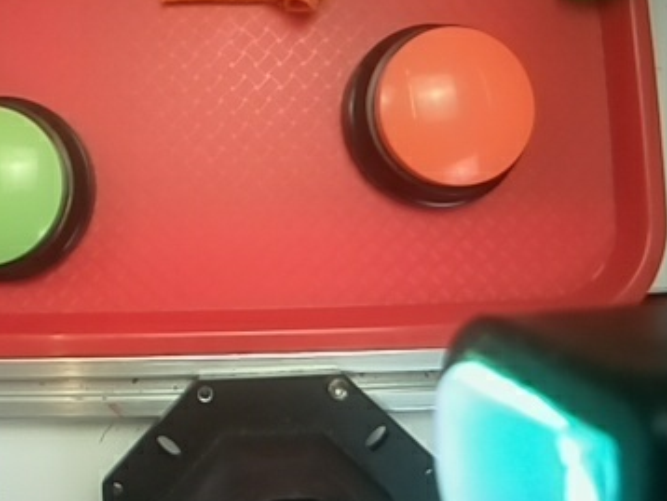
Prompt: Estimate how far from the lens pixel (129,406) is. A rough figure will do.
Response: 11 inches

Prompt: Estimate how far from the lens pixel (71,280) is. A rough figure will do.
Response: 11 inches

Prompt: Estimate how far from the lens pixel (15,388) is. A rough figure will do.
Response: 11 inches

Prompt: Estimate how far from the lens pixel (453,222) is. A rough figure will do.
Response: 12 inches

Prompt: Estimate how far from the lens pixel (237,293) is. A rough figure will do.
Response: 11 inches

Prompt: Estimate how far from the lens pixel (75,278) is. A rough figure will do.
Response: 11 inches

